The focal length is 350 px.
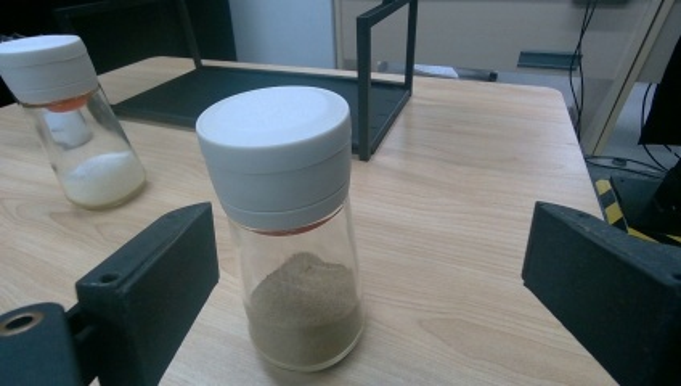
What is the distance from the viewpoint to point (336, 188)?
0.11 meters

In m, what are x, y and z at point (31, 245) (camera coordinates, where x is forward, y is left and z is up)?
(0.258, 0.230, -0.039)

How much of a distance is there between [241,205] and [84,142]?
22.0cm

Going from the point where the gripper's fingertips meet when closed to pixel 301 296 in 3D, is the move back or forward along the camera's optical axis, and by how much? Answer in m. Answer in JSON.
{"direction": "forward", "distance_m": 0.025}

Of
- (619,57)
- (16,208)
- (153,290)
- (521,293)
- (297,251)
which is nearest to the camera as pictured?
(153,290)

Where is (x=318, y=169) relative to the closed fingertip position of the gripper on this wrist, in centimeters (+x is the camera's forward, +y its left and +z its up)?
(-1.2, 1.5, 1.3)

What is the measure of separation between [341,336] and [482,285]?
10.0 centimetres

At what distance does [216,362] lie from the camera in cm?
17.8

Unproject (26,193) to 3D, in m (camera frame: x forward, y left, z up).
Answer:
(0.320, 0.290, -0.001)

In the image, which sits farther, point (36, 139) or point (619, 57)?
point (619, 57)

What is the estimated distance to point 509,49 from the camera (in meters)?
1.41

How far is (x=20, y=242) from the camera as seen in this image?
0.861 feet

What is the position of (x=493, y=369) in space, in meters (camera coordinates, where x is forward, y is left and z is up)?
(0.170, -0.075, -0.086)

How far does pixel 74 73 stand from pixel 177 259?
8.87 inches

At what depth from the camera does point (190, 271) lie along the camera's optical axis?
80mm

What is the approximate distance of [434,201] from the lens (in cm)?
28.0

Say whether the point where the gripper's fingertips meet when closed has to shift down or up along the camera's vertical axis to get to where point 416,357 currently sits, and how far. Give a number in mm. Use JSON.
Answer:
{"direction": "down", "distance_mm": 77}

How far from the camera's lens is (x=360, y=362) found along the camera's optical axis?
0.576 feet

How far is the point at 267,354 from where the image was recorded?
16.6 centimetres

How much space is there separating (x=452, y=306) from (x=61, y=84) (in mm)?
278

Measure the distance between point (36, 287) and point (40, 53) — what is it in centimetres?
14.6

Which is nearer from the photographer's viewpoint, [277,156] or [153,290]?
[153,290]

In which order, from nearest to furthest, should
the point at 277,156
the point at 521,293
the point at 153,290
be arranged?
the point at 153,290 → the point at 277,156 → the point at 521,293

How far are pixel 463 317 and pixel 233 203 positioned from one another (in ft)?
0.49

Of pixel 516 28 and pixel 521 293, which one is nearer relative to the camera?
pixel 521 293

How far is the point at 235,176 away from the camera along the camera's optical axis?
0.326 ft

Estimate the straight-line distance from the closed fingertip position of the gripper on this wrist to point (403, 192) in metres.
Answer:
0.18
